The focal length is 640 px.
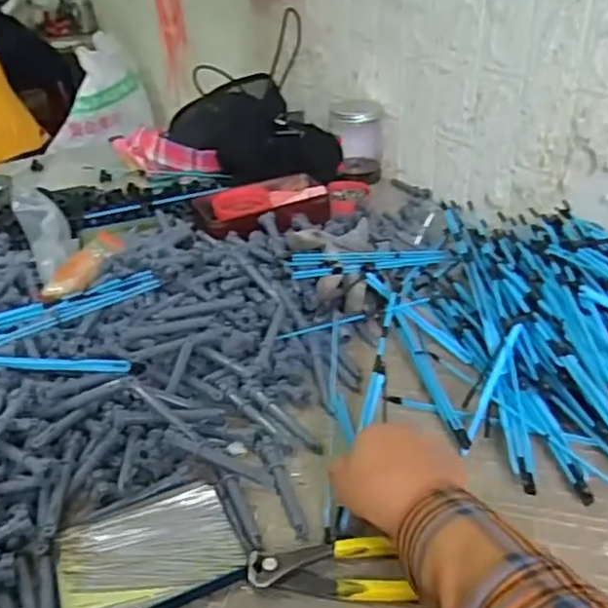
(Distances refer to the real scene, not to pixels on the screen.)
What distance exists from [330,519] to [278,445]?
0.293ft

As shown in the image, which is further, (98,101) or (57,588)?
(98,101)

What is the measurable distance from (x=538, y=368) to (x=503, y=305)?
0.255 ft

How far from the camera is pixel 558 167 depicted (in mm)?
752

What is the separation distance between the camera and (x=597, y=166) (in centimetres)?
70.2

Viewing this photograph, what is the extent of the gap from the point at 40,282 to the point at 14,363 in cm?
18.7

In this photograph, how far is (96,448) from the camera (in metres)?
0.516

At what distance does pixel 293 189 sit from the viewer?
892 mm

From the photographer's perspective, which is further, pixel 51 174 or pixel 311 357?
pixel 51 174

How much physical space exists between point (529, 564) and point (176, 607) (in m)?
0.241

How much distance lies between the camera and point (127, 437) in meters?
0.527

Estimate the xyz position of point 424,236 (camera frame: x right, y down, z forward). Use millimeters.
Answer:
(158, -89, 844)

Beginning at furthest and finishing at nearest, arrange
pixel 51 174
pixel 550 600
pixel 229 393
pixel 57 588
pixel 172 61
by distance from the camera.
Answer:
pixel 172 61, pixel 51 174, pixel 229 393, pixel 57 588, pixel 550 600

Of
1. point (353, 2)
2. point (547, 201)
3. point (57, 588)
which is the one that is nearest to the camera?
point (57, 588)

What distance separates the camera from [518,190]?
81.2cm

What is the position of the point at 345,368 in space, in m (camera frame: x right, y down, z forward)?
(0.041, 0.064, 0.629)

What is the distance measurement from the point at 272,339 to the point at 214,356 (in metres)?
0.059

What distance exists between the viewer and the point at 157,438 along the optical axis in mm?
514

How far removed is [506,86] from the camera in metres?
0.790

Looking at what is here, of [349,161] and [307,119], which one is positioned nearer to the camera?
[349,161]

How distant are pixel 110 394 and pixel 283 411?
0.155 m

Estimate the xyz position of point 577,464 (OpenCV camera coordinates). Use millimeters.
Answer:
(210, 123, 489)

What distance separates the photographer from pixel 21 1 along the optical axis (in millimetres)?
2299
